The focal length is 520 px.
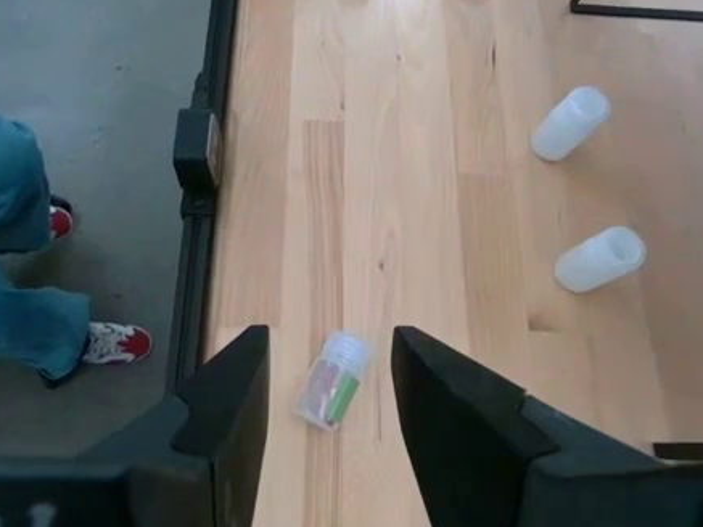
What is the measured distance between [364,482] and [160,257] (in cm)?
96.1

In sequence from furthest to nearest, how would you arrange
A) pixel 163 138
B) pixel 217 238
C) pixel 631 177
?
pixel 163 138, pixel 631 177, pixel 217 238

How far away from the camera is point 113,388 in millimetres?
1074

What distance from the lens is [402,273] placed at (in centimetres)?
40.9

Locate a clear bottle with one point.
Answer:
[332,384]

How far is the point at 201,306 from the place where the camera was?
377 millimetres

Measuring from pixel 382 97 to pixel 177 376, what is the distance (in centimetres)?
28.7

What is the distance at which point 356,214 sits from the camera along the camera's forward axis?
0.420 meters

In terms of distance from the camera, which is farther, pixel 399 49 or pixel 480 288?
pixel 399 49

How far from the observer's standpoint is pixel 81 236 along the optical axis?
1175 mm

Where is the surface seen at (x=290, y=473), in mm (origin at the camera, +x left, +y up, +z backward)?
(42, -141, -351)

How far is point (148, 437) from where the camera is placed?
58 mm

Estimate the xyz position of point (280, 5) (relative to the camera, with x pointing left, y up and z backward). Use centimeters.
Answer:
(6.6, 23.9, -47.7)

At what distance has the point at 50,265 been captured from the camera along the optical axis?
44.91 inches

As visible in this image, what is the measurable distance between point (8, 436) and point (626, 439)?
1112 millimetres

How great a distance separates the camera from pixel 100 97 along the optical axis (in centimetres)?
130.1

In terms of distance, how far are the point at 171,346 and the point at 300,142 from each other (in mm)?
195

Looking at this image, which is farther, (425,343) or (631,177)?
(631,177)
